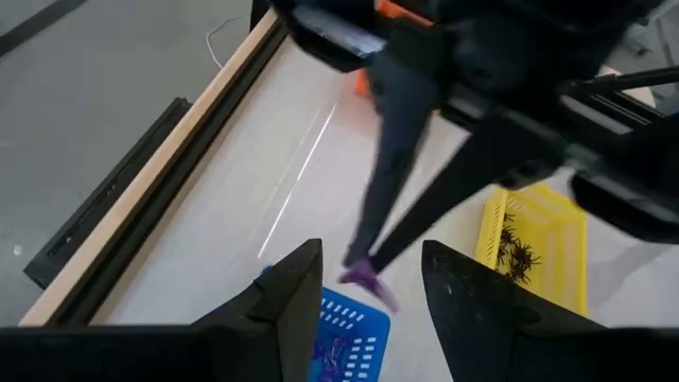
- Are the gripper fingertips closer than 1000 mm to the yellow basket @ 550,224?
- yes
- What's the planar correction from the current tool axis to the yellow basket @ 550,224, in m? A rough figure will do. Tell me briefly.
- You'd move 0.26 m right and 0.13 m down.
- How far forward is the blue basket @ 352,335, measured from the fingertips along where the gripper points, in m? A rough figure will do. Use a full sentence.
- The forward offset of the blue basket @ 352,335 from the gripper's fingertips along the approach axis is 0.15 m.
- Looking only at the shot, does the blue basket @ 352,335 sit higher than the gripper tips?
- No.
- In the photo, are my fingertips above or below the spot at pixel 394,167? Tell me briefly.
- In the photo, the fingertips are below the spot at pixel 394,167.
